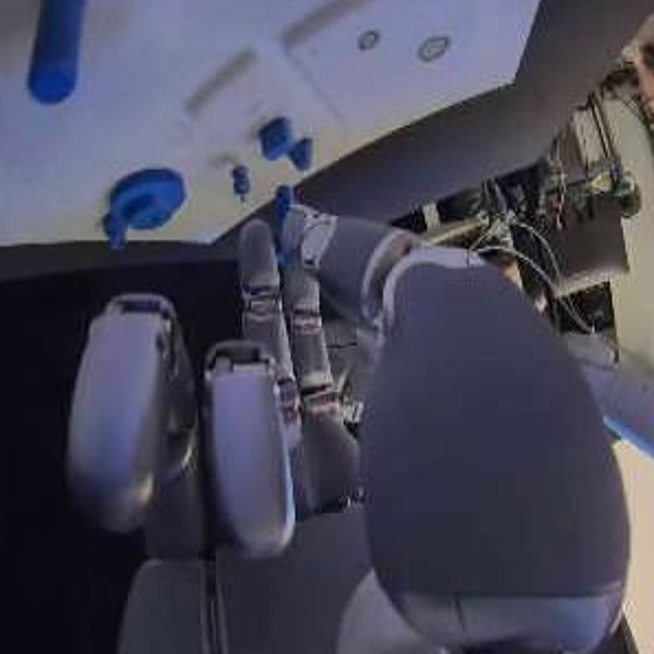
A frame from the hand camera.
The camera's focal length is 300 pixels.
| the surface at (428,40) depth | 14.9 cm. |
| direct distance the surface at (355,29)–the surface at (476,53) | 10.8 cm. |
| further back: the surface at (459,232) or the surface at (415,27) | The surface at (459,232). |
